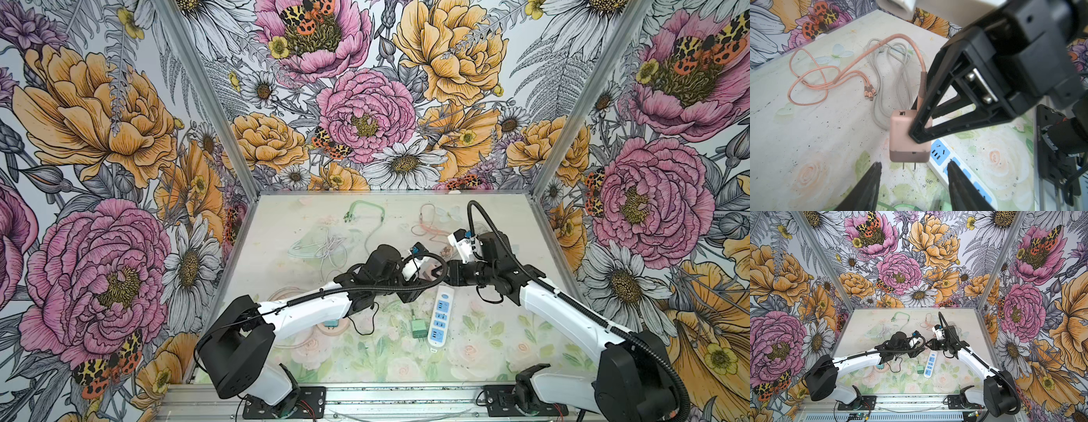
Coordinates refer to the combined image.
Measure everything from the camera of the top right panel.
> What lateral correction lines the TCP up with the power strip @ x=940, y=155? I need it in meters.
Just about 0.051 m right.
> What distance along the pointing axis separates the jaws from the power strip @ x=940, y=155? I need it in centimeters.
Estimated 9.6 cm.
